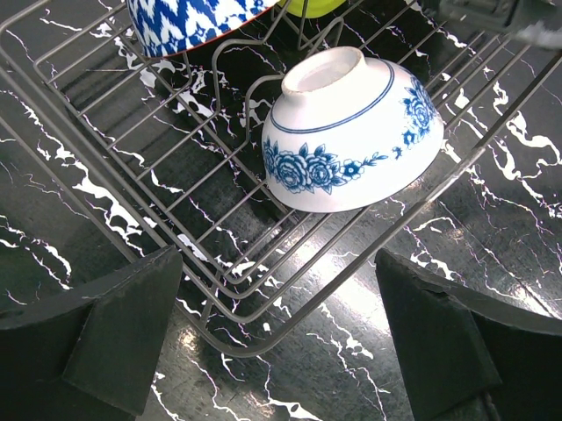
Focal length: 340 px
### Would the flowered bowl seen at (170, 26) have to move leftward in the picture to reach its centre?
No

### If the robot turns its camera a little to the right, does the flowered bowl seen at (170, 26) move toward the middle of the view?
No

